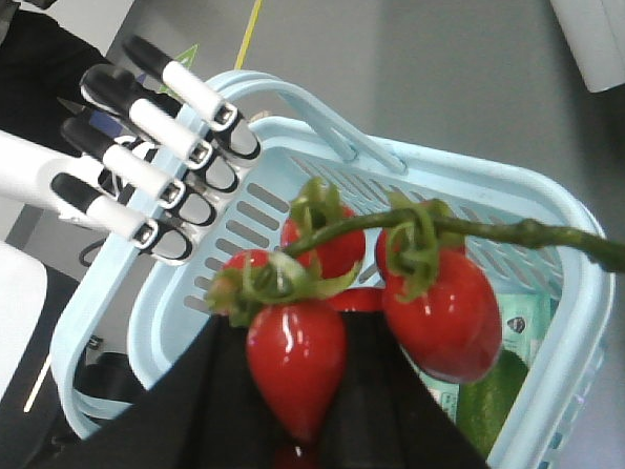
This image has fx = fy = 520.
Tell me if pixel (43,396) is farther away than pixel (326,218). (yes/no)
yes
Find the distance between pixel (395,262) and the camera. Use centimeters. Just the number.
10.5
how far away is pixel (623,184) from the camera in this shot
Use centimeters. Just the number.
93.7
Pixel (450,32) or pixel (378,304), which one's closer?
pixel (378,304)
